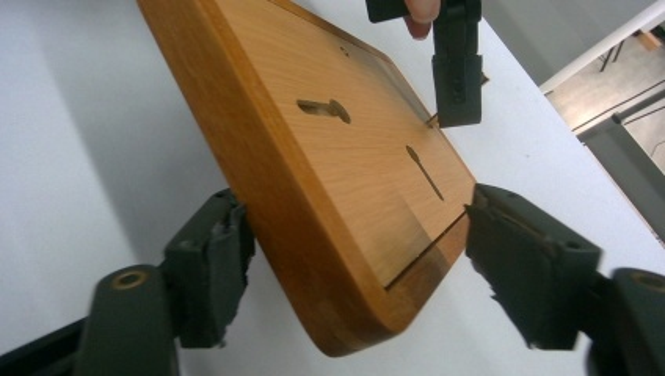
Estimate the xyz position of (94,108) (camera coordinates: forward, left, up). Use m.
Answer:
(0.140, 0.098, 0.033)

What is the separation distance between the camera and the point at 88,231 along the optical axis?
0.12 m

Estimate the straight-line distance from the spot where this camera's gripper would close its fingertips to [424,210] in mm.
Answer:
26

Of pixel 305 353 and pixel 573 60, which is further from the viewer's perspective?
pixel 573 60

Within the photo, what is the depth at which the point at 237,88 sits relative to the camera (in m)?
0.08

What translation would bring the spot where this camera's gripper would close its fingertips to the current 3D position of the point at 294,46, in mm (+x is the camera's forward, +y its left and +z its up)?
(5, 22, 56)

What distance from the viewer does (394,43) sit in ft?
0.92

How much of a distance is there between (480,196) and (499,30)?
1739mm

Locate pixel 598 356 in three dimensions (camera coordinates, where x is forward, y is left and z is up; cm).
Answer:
(6.5, -5.1, -3.3)

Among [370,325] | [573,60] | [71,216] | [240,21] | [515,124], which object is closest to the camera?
[370,325]

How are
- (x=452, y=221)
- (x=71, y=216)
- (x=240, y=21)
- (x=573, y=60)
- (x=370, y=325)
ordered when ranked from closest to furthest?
1. (x=370, y=325)
2. (x=240, y=21)
3. (x=71, y=216)
4. (x=452, y=221)
5. (x=573, y=60)

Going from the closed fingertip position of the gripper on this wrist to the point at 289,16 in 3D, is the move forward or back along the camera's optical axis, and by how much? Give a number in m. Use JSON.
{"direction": "forward", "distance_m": 0.027}

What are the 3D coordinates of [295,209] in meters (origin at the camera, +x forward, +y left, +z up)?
(0.073, 0.008, -0.005)

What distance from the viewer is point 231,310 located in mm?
76

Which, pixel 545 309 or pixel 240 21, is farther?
pixel 240 21

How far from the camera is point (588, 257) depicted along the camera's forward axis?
0.213 ft

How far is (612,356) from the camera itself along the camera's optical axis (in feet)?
0.20

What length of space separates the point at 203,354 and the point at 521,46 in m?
1.77

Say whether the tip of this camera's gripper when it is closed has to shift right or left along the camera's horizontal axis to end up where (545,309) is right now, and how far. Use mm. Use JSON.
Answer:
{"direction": "right", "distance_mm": 35}

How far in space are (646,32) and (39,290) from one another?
567.9cm

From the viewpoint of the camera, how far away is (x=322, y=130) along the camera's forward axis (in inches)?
3.61

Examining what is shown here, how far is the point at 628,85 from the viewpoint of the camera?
10.649 feet

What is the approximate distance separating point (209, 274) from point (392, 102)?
0.500 feet

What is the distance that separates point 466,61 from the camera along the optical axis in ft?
0.57

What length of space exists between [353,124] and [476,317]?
13.7 centimetres

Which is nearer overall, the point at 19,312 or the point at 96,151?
the point at 19,312
